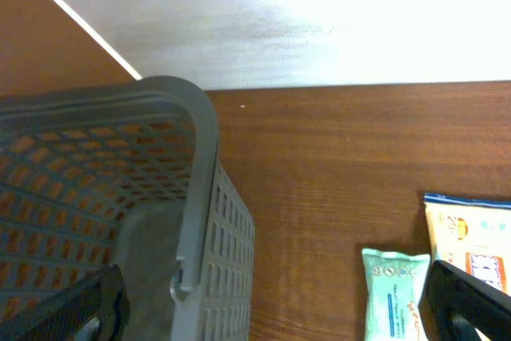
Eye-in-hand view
fingers to the grey basket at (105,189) forward along the gripper's axis (inches):
13
lateral correction for the grey basket:
left
fingers to the green packet forward along the gripper's axis (inches):
9
the green packet lateral side vs the fingertips:
right
